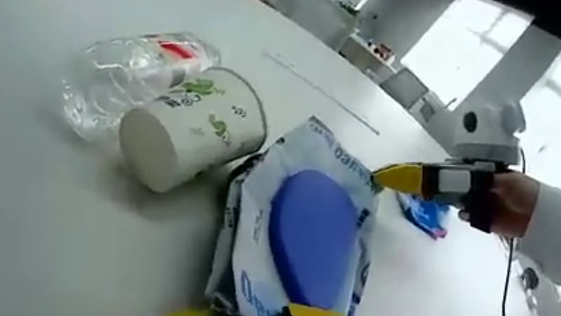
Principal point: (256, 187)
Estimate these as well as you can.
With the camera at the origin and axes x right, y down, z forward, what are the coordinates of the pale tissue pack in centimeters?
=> (-0.4, 1.3, 15.2)
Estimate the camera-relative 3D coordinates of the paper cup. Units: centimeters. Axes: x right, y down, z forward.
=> (-2.9, -3.2, 16.2)
